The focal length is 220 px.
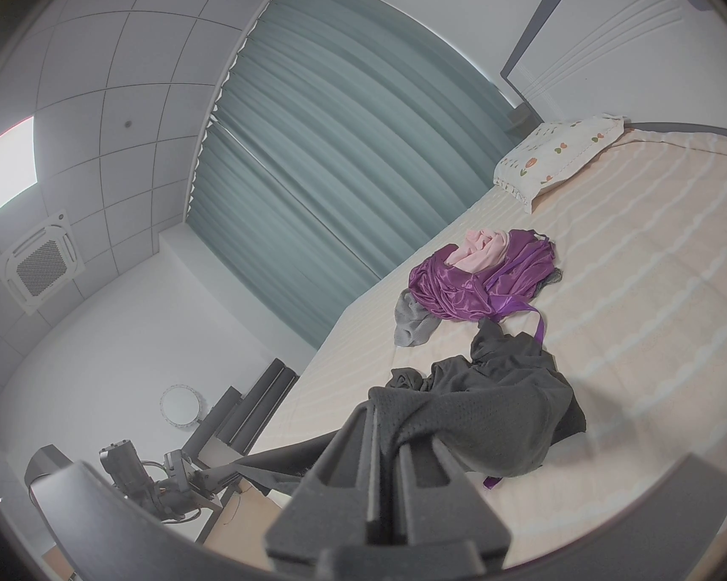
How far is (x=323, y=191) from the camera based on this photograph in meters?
1.782

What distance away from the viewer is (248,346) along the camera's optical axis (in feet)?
9.197

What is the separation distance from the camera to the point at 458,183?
55.07 inches

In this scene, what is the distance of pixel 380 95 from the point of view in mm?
1230

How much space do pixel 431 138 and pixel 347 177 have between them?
713mm

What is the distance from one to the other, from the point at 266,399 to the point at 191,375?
980 millimetres

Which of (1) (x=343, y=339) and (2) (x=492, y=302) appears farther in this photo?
(1) (x=343, y=339)

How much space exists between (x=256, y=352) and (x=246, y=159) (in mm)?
2346

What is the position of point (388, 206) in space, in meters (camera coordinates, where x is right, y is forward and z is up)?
(0.197, 1.670, 0.664)

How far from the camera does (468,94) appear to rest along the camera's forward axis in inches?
41.29

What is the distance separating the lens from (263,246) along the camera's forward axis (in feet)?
7.808

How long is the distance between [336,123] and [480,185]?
1.174 metres

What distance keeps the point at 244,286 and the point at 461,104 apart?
123.76 inches

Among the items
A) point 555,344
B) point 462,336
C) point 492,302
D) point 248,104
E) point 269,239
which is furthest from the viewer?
point 269,239

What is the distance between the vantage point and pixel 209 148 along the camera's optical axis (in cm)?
191.0

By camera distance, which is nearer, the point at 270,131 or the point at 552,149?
the point at 552,149

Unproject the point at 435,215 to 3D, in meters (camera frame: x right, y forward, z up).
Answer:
(0.551, 1.576, 0.574)

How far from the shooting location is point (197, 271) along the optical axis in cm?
252.4

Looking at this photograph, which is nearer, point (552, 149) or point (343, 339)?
point (552, 149)

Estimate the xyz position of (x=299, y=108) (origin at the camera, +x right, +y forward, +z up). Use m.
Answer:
(-0.547, 1.439, 1.468)

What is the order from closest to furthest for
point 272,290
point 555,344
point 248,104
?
point 555,344
point 248,104
point 272,290

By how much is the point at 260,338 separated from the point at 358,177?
2.262 m

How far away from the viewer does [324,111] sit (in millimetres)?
1402
